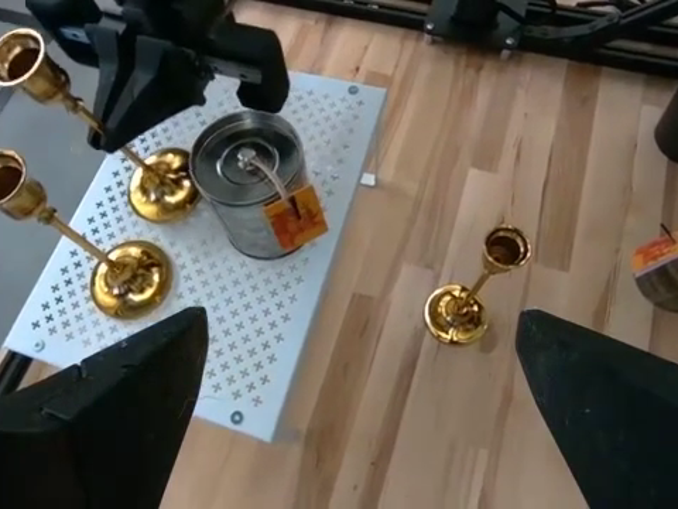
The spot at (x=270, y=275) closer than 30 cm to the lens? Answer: no
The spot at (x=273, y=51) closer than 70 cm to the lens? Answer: yes
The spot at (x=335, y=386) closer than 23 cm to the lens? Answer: no
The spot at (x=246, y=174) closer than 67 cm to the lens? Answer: yes
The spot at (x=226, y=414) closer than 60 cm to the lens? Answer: yes
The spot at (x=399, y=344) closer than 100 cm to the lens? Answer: yes
